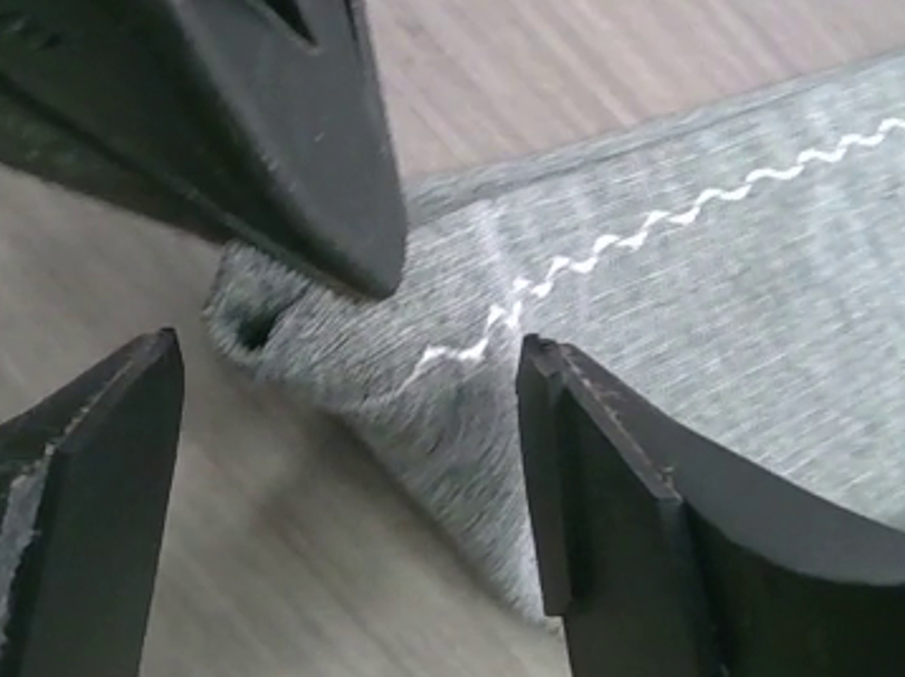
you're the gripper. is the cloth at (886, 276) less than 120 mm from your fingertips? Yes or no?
no
